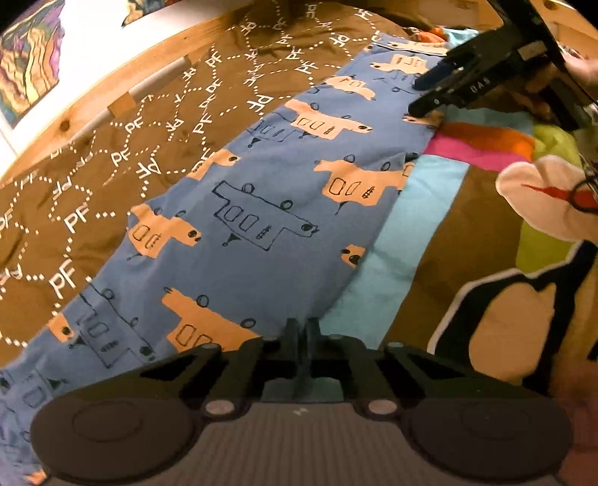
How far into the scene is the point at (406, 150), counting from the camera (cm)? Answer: 23.2 cm
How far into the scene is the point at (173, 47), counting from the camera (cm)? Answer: 37.6 cm
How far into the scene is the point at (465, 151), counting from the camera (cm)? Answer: 21.8 cm
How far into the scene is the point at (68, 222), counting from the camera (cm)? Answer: 21.1 cm
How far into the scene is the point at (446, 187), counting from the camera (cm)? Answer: 20.3 cm
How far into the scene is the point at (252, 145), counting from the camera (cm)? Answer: 26.2 cm
